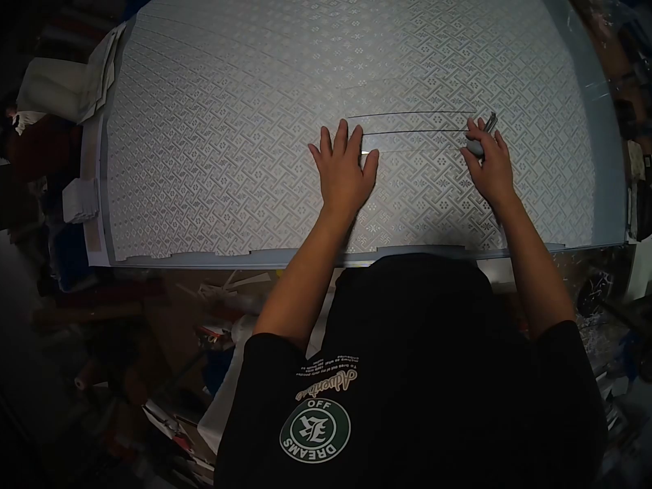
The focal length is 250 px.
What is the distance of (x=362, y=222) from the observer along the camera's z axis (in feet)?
1.593

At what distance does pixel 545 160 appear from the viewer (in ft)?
1.189

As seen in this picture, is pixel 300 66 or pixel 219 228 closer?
pixel 300 66

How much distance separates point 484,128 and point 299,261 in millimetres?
423

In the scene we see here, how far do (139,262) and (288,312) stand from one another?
0.692 metres

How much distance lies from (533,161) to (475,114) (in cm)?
16.4

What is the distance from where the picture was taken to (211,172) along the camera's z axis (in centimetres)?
54.1

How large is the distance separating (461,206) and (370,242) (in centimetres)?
19.8

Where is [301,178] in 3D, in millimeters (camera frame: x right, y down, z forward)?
(-50, -133, 492)

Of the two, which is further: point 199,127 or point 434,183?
point 199,127

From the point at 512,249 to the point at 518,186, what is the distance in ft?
0.498

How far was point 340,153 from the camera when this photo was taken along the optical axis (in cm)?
42.8

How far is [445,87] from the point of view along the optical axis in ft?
1.282

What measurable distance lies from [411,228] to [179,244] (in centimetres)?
59.4

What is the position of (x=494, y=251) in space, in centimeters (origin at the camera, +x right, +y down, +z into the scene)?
(34.7, 1.5, 43.4)

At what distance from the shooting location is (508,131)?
0.374 meters

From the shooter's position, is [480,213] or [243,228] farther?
[243,228]

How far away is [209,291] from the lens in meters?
1.778

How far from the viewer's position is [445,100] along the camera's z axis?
0.398m

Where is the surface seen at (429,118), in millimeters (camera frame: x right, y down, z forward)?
(198, -244, 412)

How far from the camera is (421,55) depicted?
38.4 centimetres
